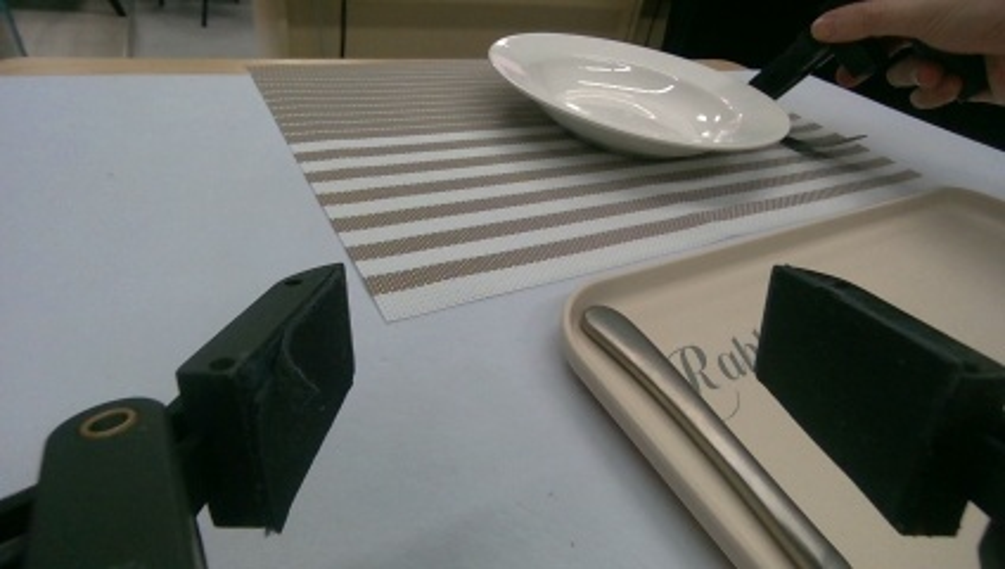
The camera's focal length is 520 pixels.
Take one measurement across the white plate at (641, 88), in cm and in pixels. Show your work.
Real size ≈ 19.0 cm
Edge pixels: (492, 64), (782, 137)
Size in the image = √((782 - 492)² + (137 - 64)²) = 299 px
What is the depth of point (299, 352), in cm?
7.5
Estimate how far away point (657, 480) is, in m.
0.156
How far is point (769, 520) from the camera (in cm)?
14.3
